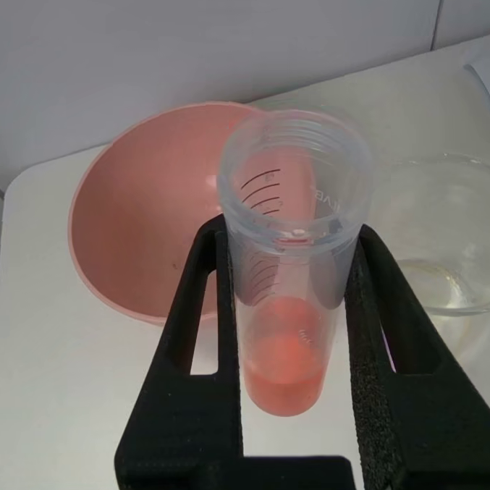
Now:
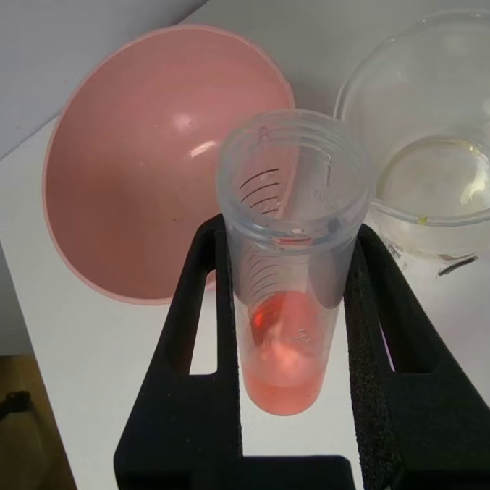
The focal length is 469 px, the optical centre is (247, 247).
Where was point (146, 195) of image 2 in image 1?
[157, 235]
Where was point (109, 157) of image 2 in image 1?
[138, 192]
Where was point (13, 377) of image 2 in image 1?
out of view
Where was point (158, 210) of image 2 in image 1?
[163, 251]
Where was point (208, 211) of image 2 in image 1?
hidden
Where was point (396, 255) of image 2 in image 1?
hidden
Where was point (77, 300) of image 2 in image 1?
[56, 311]
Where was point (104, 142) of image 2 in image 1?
[139, 178]
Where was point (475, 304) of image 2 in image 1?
hidden
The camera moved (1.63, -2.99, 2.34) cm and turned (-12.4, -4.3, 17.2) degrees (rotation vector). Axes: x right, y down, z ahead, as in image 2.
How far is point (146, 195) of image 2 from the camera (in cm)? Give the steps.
Same point in image 1: (157, 235)
Lens distortion: small
With the camera's turn undone = (157, 235) rotated by (12.4, 4.3, -17.2) degrees = (176, 156)
Disparity in y = 156 − 195 = -39 px
Pixels from centre = 156 − 247 = -91 px
Depth = (focal length × move down − pixels from centre × move ahead) ÷ disparity = (469 × (-2.99) − (-91) × 2.34) ÷ (-39) = (-1402.31 − (-212.94)) ÷ (-39) = -1189.37 ÷ (-39) = 30.5 cm
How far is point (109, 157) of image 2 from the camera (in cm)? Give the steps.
Same point in image 1: (138, 192)
Lens distortion: small
With the camera's turn undone = (138, 192) rotated by (12.4, 4.3, -17.2) degrees = (143, 119)
Disparity in y = 119 − 157 = -38 px
Pixels from centre = 119 − 247 = -128 px
Depth = (focal length × move down − pixels from centre × move ahead) ÷ disparity = (469 × (-2.99) − (-128) × 2.34) ÷ (-38) = (-1402.31 − (-299.52)) ÷ (-38) = -1102.79 ÷ (-38) = 29.0 cm
